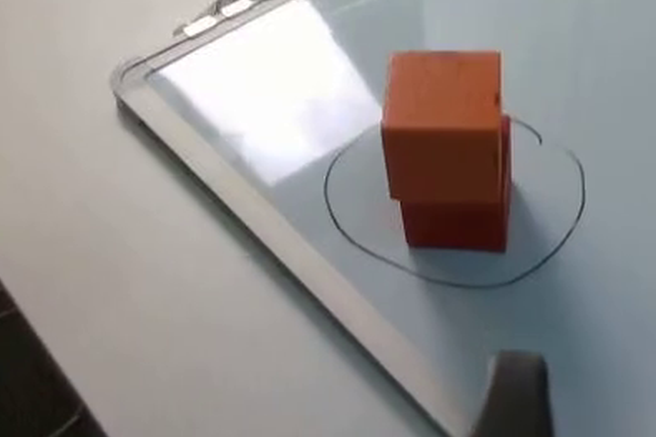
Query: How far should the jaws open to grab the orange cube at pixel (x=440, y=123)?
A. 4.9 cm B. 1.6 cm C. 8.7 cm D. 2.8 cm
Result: A.
